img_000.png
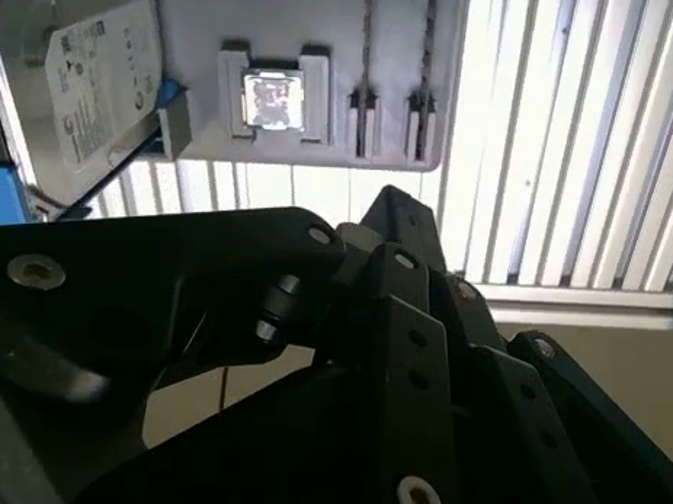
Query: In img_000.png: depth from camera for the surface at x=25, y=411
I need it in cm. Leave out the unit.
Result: 6.9
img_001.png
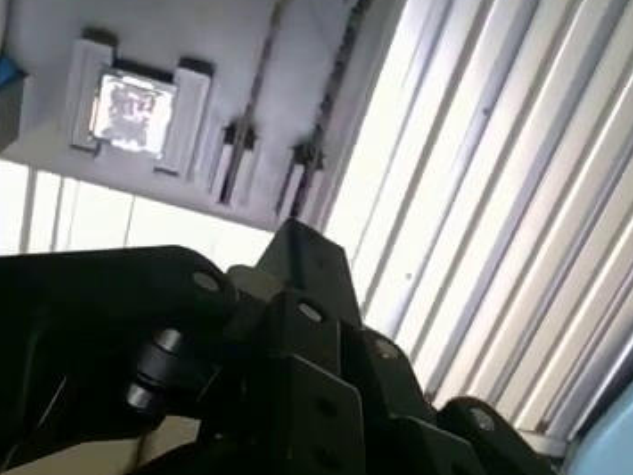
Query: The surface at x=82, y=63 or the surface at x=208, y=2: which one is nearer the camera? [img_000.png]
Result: surface at x=82, y=63
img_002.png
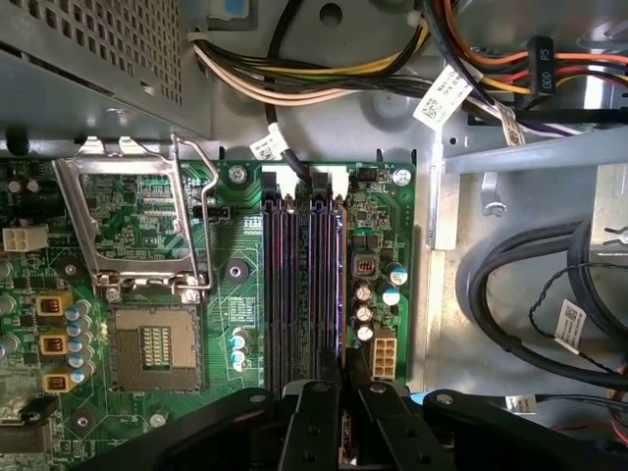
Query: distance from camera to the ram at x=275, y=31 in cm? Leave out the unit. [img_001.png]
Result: 33.6
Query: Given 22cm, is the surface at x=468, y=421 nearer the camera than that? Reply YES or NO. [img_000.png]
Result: YES
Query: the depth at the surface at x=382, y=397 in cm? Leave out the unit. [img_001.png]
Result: 10.8
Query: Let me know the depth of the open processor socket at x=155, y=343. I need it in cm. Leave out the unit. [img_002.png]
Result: 17.9
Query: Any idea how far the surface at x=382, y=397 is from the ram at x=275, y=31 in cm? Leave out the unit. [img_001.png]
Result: 26.0
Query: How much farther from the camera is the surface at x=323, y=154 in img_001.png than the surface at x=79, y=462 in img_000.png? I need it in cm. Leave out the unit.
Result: 29.1
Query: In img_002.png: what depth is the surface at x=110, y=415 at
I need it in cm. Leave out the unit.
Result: 18.5
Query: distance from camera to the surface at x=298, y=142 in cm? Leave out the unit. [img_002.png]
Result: 17.6
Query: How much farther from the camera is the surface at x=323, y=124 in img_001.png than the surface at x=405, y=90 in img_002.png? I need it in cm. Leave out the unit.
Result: 19.0
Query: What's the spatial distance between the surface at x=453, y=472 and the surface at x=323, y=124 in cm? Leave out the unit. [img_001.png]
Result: 27.7
